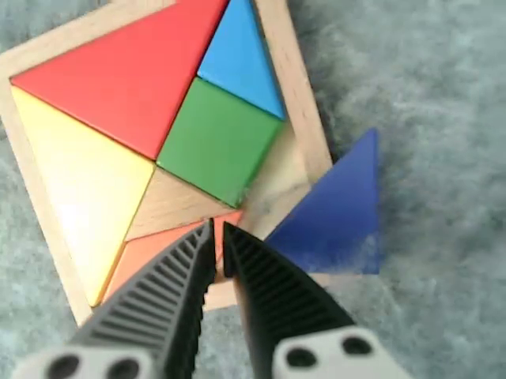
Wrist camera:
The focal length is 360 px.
Listing the green square and the dark blue triangle located at (327, 234) by position from left to right, someone accidentally reversed the order. Which ended up first, the dark blue triangle located at (327, 234) or the green square?
the dark blue triangle

A tool is carried from the red triangle located at (123, 82) straight over to the light blue triangle located at (236, 65). Does it head left or right in the picture?
right

If the wrist rolled 180 degrees so the camera is upside down, would the light blue triangle located at (236, 65) show up to the right or left of the dark blue triangle located at (327, 234)?
right

If I exchange the positions of the green square and the red triangle located at (123, 82), which way does the green square travel in this photo, left or right?
left

